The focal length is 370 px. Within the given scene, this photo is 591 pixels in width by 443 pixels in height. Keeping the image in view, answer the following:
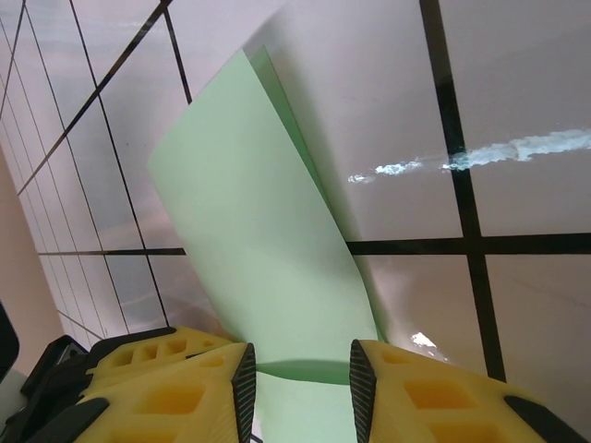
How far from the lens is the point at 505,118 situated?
0.225 feet

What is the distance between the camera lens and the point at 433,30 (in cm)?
7.4

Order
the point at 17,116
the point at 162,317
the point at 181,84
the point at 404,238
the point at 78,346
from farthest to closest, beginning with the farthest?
1. the point at 17,116
2. the point at 162,317
3. the point at 78,346
4. the point at 181,84
5. the point at 404,238

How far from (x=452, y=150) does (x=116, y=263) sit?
0.27m

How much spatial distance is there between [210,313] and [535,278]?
5.84 inches

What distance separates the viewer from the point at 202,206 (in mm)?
154

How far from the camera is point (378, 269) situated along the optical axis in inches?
3.94

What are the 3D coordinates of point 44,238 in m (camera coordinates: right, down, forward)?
(-0.353, 0.019, 0.510)

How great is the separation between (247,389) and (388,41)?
0.09 m

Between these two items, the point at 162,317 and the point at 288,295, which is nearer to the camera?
the point at 288,295

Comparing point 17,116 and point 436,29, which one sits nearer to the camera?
point 436,29

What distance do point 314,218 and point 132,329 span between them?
24.9 cm

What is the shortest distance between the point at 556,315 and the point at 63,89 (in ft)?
1.03

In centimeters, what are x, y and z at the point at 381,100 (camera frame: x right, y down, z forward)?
(2.0, -3.0, 8.6)

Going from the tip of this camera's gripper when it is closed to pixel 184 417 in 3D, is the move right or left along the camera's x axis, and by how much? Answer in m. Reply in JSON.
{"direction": "left", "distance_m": 0.020}

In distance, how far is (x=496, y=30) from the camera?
0.07 meters

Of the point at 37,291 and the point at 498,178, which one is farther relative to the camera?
the point at 37,291

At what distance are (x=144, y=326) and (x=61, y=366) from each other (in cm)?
10.9

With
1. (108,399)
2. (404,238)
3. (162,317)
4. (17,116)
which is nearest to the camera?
(108,399)

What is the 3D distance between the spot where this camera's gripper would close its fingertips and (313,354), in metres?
0.04

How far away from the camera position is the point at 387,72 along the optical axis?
0.273 feet

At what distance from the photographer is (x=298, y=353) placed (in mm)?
137

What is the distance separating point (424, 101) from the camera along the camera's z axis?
7.9cm

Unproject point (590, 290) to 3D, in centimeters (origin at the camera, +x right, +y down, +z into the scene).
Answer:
(5.4, 1.2, 6.6)

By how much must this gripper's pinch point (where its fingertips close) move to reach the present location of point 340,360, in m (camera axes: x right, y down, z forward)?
(0.013, 0.011, 0.028)

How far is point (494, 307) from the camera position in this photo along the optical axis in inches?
3.14

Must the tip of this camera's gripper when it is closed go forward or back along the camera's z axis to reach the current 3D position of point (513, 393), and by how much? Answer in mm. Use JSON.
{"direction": "back", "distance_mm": 30}
